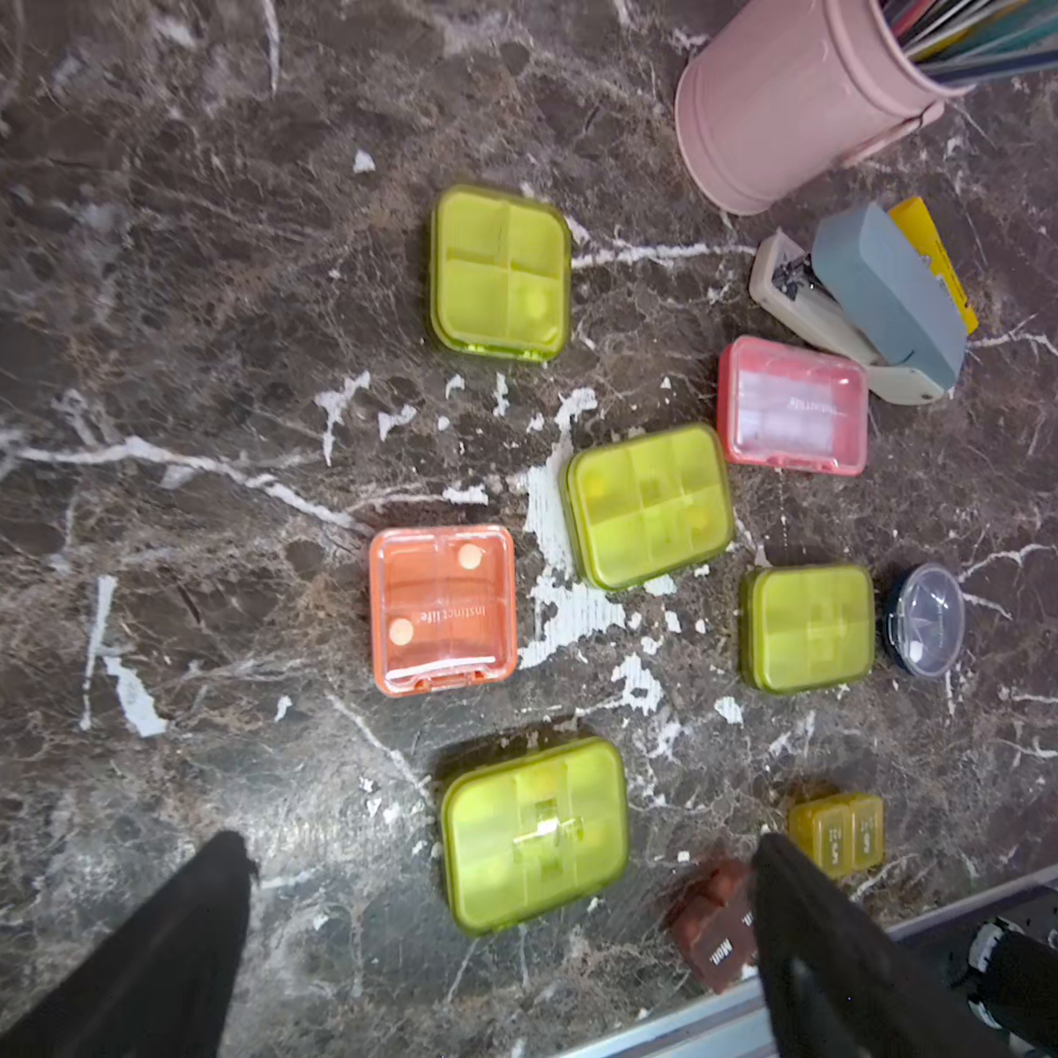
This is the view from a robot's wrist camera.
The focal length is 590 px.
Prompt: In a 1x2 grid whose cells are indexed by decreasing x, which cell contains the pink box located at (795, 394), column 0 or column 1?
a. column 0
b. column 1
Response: a

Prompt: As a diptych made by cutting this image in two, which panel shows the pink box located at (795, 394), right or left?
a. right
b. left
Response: a

